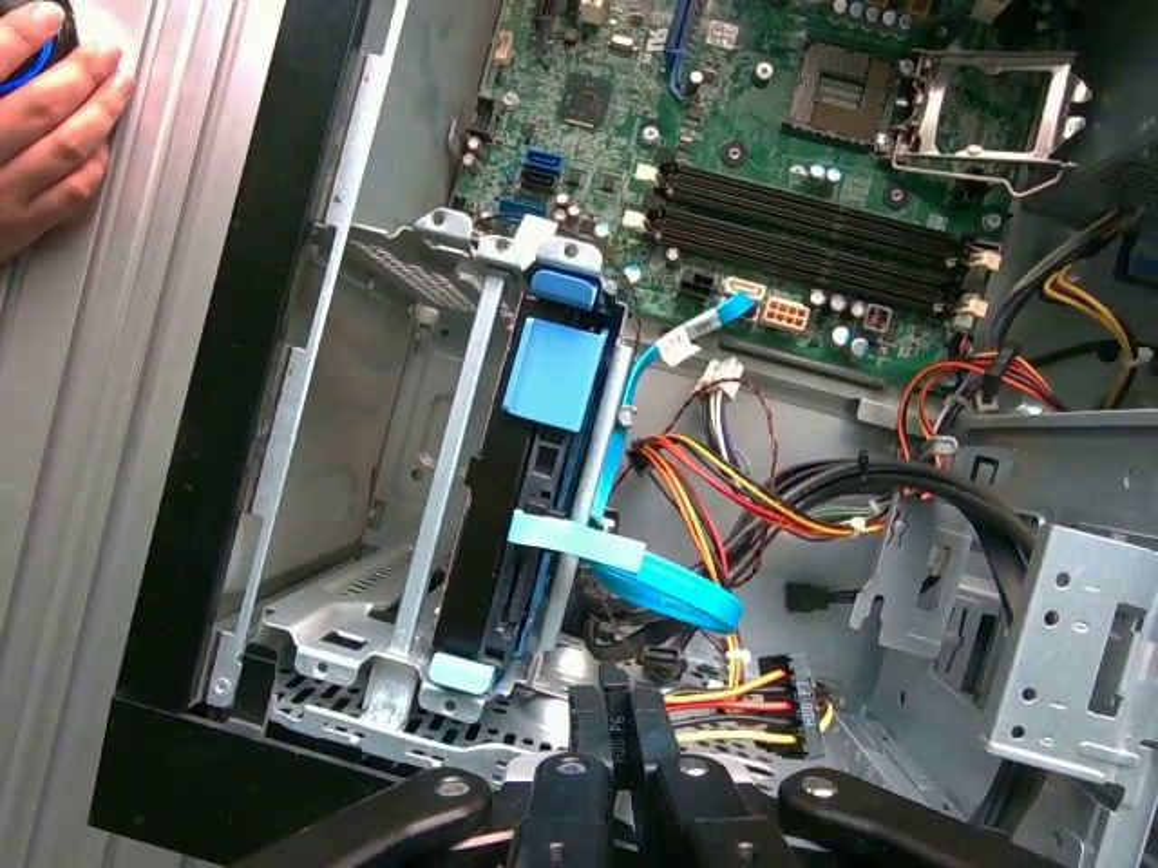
**width of the small chip at (585, 107) (millimeters)?**
roughly 21mm

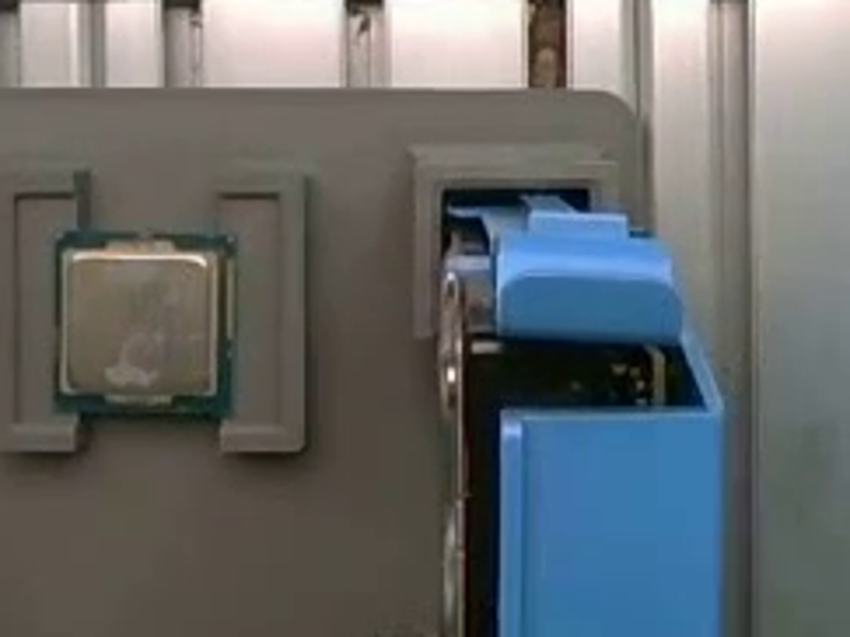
**width of the processor chip at (145, 302) (millimeters)?**
roughly 35mm

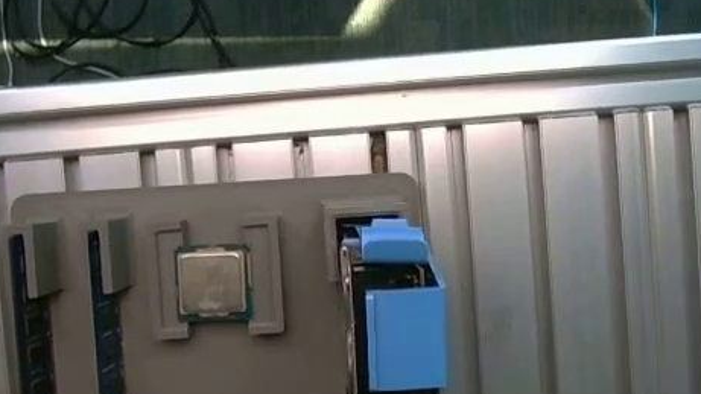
**width of the square silver processor chip at (213, 282) (millimeters)?**
roughly 34mm

